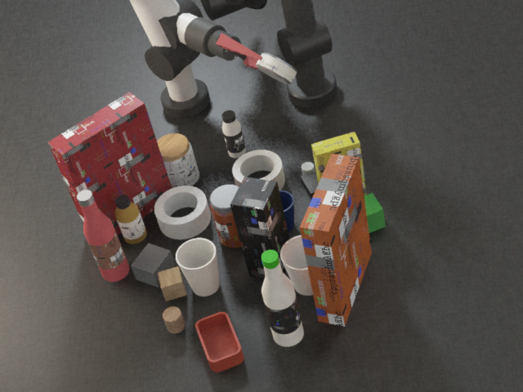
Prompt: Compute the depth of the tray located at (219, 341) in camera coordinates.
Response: Roughly 1.92 m

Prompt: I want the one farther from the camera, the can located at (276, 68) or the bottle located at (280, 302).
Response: The can

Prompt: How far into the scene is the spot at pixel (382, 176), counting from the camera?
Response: Roughly 2.16 m

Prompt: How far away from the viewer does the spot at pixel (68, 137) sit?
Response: Roughly 1.99 m

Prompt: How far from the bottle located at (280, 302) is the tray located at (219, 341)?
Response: Roughly 0.19 m

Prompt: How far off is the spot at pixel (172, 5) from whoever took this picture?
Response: Roughly 2.26 m

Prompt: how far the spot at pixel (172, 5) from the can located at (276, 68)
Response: Roughly 0.34 m

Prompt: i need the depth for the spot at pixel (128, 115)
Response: Roughly 2.02 m

